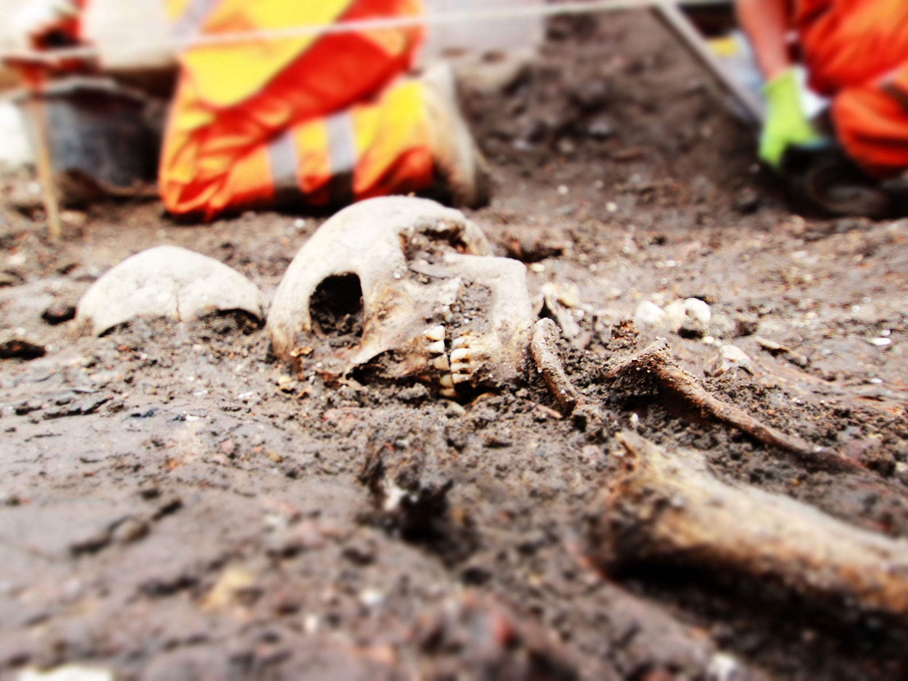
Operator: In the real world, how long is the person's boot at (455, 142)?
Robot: Approx. 0.25 metres
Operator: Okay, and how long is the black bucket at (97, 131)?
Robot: Approx. 0.30 metres
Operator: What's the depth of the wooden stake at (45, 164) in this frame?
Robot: Approx. 1.38 metres
